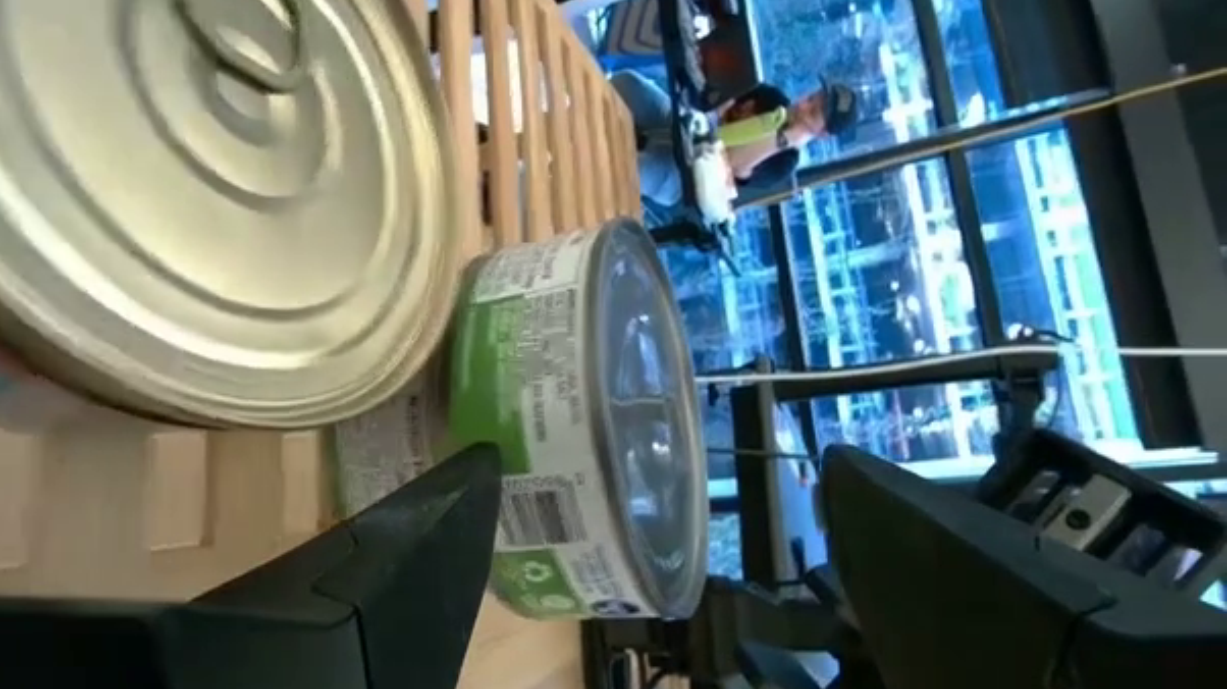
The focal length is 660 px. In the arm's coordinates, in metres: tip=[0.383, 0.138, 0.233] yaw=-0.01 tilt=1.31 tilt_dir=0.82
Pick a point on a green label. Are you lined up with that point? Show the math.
Green label: at (532, 441)
Going straight down, the gripper lands at: (584, 475)
Offset right in the image ~ -0.003 m
Offset up in the image ~ 0.007 m
Image right, in the arm's axes = (cos(yaw), sin(yaw)) = (cos(-0.01), sin(-0.01)) = (1.000, -0.010)
Image up, in the arm's axes = (-sin(yaw), cos(yaw)) = (0.010, 1.000)
Move = offset right * image right + offset up * image up = -0.003 * (1.000, -0.010) + 0.007 * (0.010, 1.000) = (-0.003, 0.007) m
Goal = tip + move = (0.383, 0.138) + (-0.003, 0.007) = (0.380, 0.145) m
Distance to move = sqrt((-0.003)**2 + 0.007**2) = 0.008 m
Lined up (within 0.02 m)? 0.008 < 0.02, so yes
